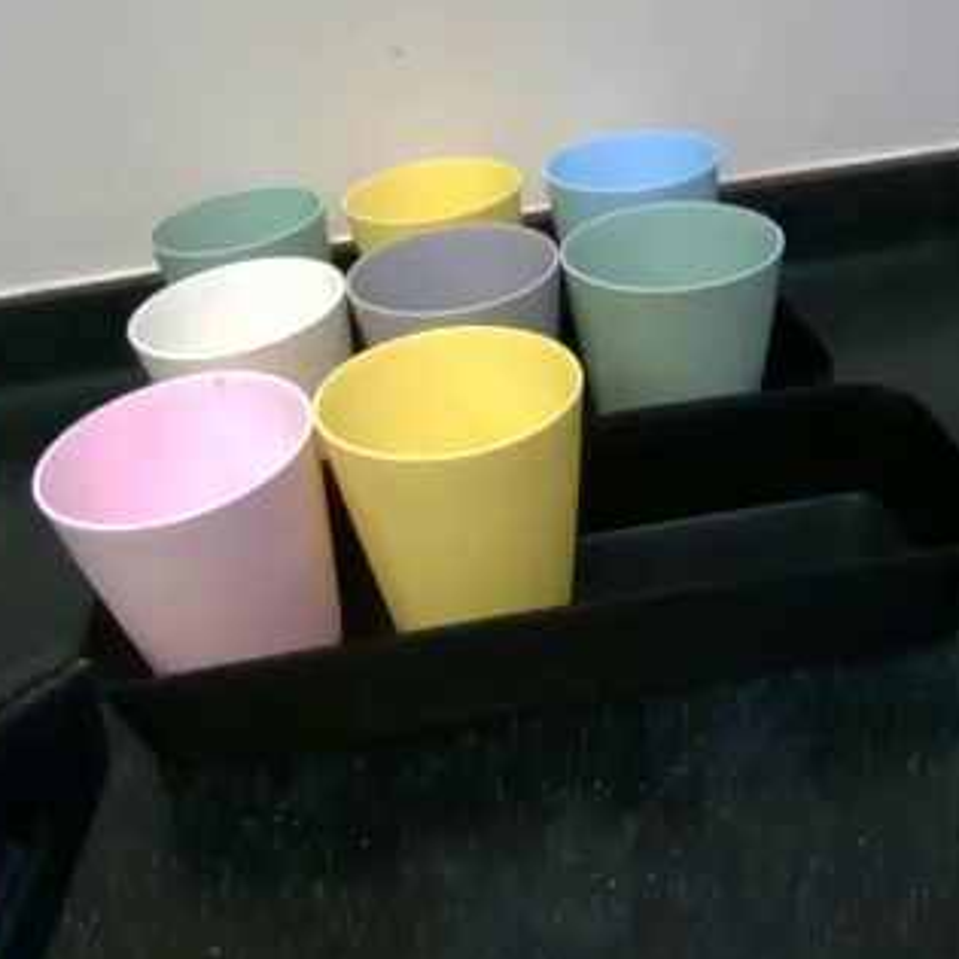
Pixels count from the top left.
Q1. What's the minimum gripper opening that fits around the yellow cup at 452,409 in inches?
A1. Somewhere near 2.5 inches.

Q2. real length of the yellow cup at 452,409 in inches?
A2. About 3.6 inches.

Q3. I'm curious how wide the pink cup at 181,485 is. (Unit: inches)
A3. Something like 2.6 inches.

